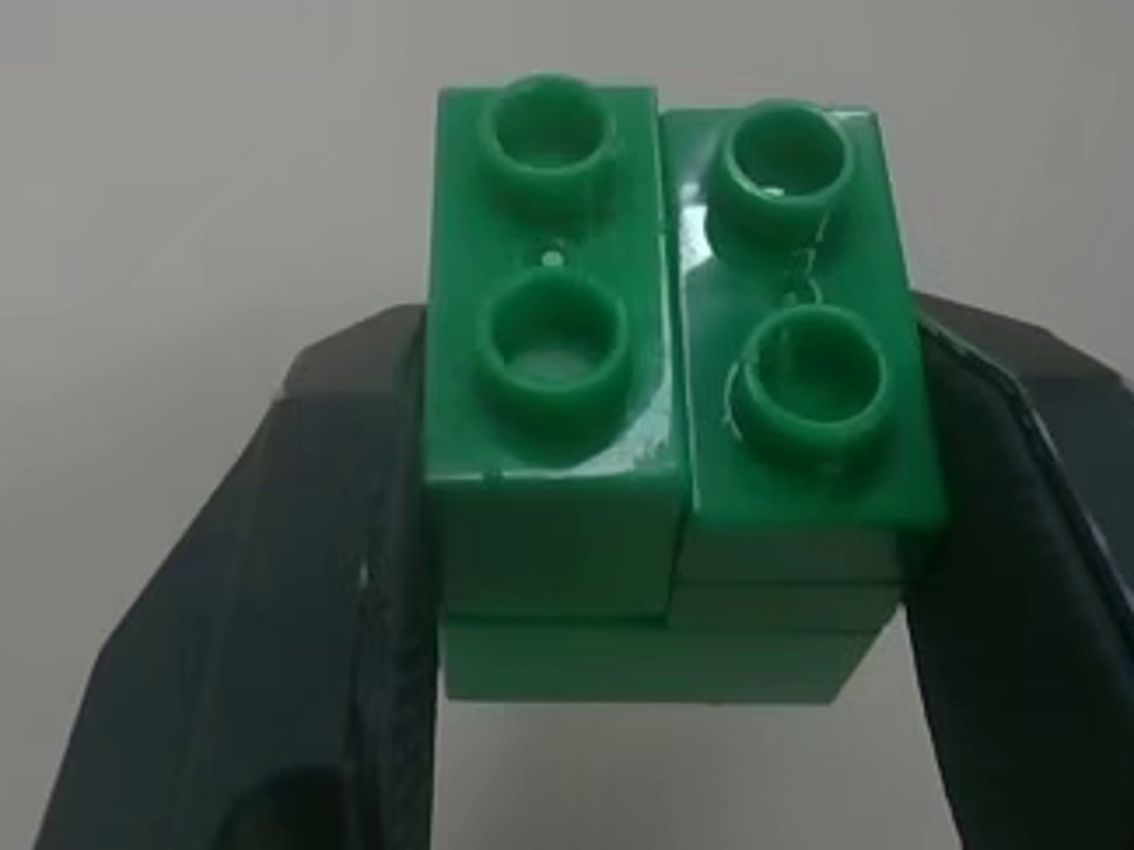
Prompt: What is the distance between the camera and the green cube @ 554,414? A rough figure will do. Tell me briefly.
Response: 8 centimetres, roughly.

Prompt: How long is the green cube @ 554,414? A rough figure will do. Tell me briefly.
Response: Approximately 4 centimetres.

